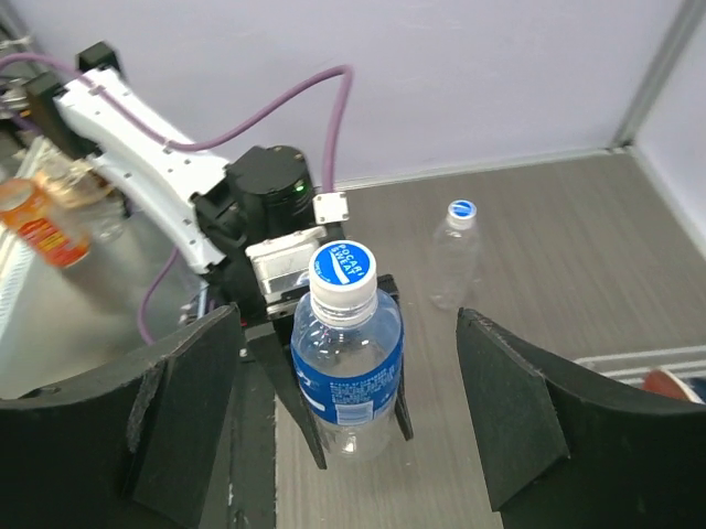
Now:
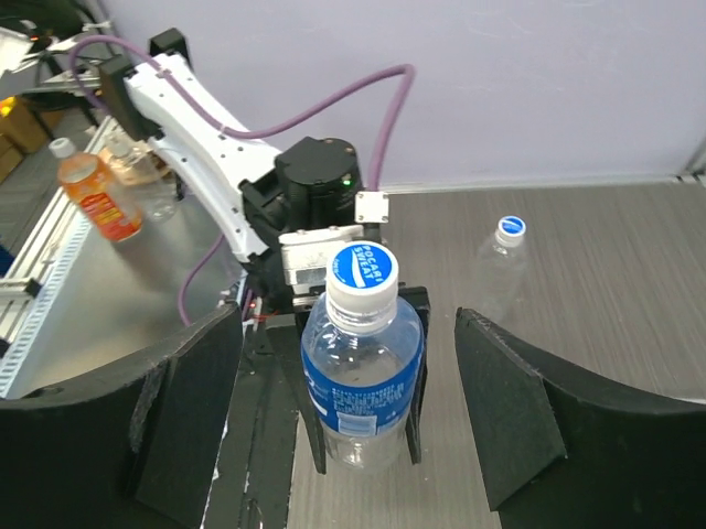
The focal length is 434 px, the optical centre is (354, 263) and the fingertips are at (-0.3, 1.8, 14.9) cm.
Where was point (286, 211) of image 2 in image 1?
[242, 220]
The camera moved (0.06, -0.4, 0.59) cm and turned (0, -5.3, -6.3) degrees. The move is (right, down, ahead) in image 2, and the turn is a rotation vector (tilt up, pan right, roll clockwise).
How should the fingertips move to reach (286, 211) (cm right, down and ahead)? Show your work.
Match in image 1: (242, 220)
Lens distortion: small
Without the rotation = (242, 220) rotated by (0, 5.3, 6.3) degrees = (289, 211)
Shift in x = 289 - 286 = 3 px, too small to triangulate
Depth by eye ~ 38.1 cm
Right of the camera = (x - centre x) * depth / focal length = (286 - 354) * 38.1 / 434 = -6.0 cm
Down from the camera = (y - centre y) * depth / focal length = (211 - 263) * 38.1 / 434 = -4.6 cm
From the fingertips = (right, down, depth) - fingertips = (-6.0, -4.6, 38.1) - (-0.3, 1.8, 14.9) = (-5.7, -6.4, 23.2) cm
Would closing now pinch that exact spot? no
